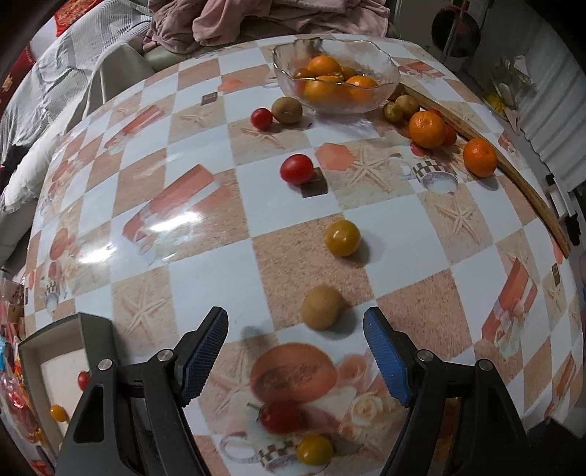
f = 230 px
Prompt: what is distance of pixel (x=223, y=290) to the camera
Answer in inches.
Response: 5.5 in

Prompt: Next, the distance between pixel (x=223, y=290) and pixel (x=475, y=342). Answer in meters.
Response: 0.188 m

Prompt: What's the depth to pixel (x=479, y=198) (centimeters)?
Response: 15.6 cm

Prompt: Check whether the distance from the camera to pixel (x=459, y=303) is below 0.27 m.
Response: Yes

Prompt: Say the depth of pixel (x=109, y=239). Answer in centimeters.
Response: 15.6 cm

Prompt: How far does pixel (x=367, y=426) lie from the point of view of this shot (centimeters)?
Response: 10.8 cm

